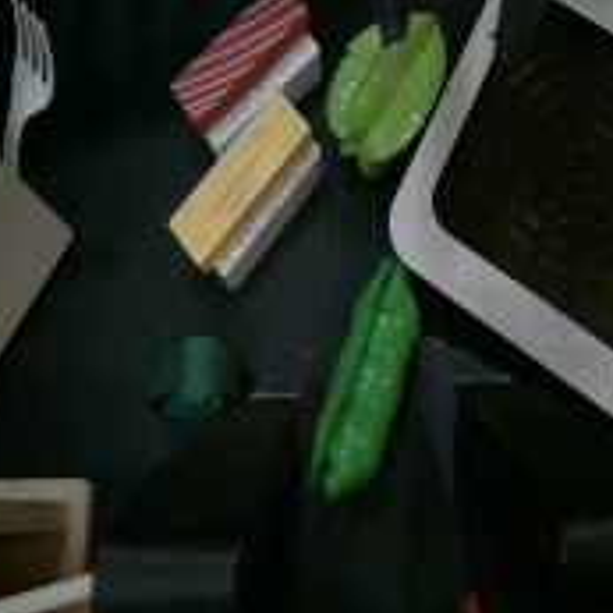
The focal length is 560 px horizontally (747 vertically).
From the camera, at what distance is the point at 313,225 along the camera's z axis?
0.808 ft

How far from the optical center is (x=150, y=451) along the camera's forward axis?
0.24 m

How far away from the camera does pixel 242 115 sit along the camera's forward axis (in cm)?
24.3

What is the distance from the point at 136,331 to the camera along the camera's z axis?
0.25 m

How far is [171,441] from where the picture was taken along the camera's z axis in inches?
9.33

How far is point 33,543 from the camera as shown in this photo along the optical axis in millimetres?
228
